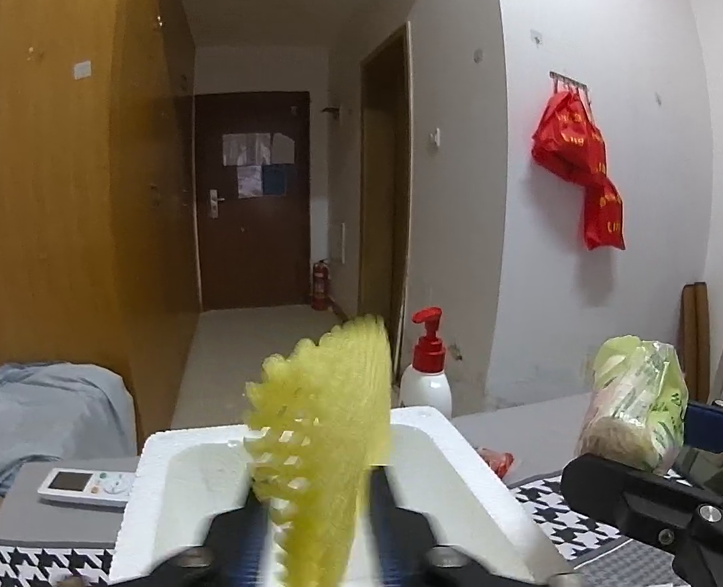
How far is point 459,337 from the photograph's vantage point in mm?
1680

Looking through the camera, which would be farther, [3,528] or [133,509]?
[3,528]

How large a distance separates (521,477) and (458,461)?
11.05 inches

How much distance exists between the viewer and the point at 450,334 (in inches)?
69.20

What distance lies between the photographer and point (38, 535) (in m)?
0.26

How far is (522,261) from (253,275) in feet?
9.26

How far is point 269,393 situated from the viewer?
98 mm

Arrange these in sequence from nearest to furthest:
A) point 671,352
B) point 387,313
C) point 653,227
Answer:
point 671,352 → point 653,227 → point 387,313

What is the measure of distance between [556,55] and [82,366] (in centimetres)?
201.0

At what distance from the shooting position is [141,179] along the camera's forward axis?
148.5 centimetres

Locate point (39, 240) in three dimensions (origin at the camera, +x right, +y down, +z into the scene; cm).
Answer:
(-99.6, -22.2, 101.4)

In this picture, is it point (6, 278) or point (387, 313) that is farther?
point (387, 313)

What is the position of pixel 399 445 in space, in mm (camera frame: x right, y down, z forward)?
(23, 89, 230)

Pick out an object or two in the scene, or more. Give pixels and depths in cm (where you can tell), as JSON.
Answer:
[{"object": "table", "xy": [0, 583], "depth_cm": 18.9}, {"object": "yellow foam net", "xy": [325, 449]}, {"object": "open white foam box", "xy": [476, 482], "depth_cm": 17.9}]

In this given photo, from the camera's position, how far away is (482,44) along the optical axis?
132.9 cm

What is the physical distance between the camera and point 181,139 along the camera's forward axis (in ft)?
8.62

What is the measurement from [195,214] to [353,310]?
169.5cm

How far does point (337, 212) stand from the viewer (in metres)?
3.49
